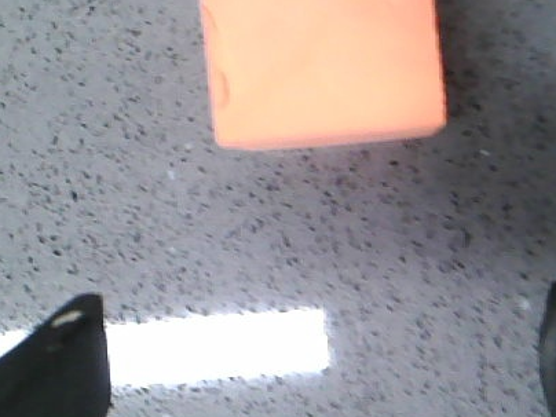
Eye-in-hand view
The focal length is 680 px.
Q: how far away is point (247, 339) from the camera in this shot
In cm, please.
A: Around 24.2cm.
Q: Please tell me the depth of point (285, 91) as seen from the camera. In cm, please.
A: Estimated at 17.6cm.
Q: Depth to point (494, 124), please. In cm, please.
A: Estimated at 22.6cm.
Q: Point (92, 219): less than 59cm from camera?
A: yes
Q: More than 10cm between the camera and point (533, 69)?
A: yes
